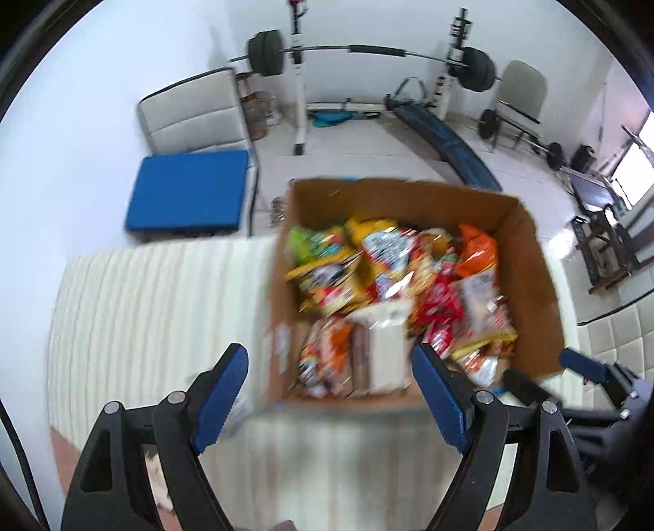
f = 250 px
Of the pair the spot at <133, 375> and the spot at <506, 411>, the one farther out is the spot at <133, 375>.
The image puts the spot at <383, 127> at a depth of 1633 millimetres.
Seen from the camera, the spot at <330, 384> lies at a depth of 254 millimetres.
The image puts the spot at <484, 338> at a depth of 266 millimetres.
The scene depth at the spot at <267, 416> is 274 millimetres.
